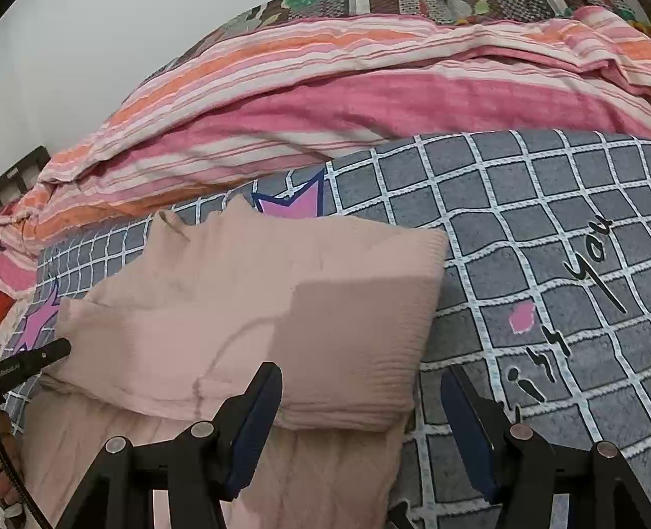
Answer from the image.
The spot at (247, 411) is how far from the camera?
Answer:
The depth is 3.3 in.
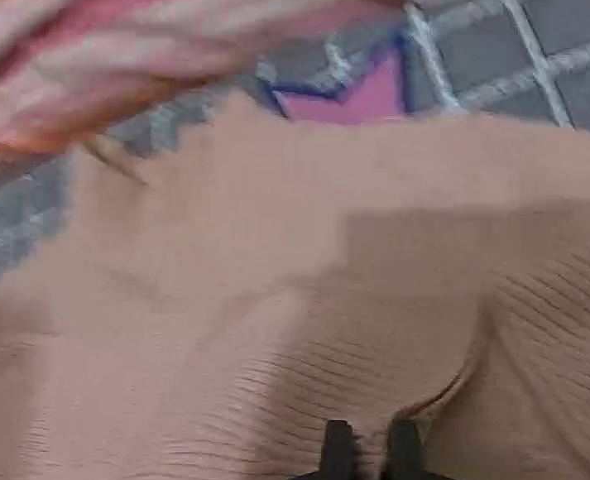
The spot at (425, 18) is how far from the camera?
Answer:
The depth is 8.3 in.
